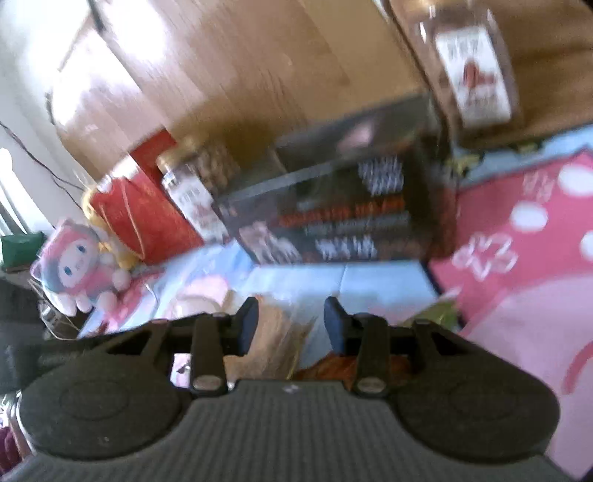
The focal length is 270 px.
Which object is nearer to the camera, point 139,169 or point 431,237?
point 431,237

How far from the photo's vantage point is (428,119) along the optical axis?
5.77 inches

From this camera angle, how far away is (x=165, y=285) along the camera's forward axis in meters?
0.397

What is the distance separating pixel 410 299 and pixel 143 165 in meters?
0.383

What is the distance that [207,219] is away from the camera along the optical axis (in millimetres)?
374

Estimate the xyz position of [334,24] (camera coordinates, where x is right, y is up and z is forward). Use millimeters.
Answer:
(60, 280, 281)

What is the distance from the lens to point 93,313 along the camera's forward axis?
1.719 feet

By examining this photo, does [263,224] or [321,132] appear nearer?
[263,224]

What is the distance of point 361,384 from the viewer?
0.186 feet

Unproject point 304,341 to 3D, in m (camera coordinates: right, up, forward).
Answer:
(0.010, -0.068, 0.173)

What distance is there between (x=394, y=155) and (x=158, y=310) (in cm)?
34.5

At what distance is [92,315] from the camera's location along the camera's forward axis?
0.521m

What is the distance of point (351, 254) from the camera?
0.203 metres

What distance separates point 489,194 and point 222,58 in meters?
0.391

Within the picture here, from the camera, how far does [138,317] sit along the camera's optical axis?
36.1 centimetres

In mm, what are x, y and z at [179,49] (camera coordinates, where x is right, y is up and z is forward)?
(-176, 303, 345)

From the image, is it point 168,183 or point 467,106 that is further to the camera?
point 168,183

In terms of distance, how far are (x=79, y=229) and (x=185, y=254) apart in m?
0.254

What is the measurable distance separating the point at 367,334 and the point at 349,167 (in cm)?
10.4

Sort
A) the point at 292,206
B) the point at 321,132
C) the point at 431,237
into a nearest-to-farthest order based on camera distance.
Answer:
1. the point at 431,237
2. the point at 292,206
3. the point at 321,132

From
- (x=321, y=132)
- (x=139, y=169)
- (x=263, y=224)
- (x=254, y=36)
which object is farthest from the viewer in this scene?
(x=139, y=169)

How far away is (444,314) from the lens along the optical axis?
12.3 centimetres

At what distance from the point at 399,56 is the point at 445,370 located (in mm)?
374
